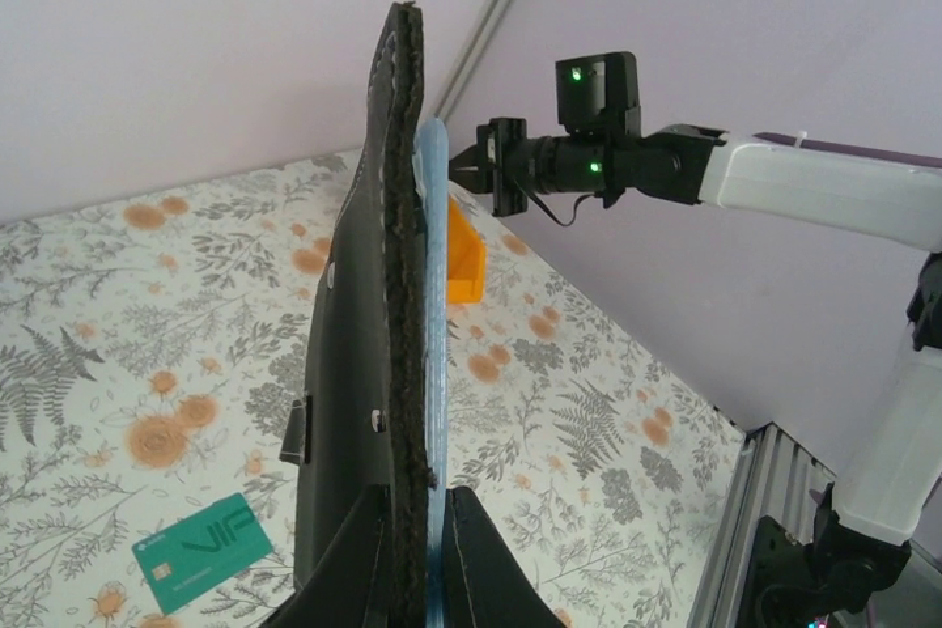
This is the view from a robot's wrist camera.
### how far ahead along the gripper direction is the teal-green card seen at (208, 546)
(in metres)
In the pointing direction, the distance still to close between the jaws and the teal-green card seen at (208, 546) is 0.226 metres.

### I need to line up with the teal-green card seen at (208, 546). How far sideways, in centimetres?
Lining my fingers up with the teal-green card seen at (208, 546) takes a sideways move of 15.1 centimetres left.

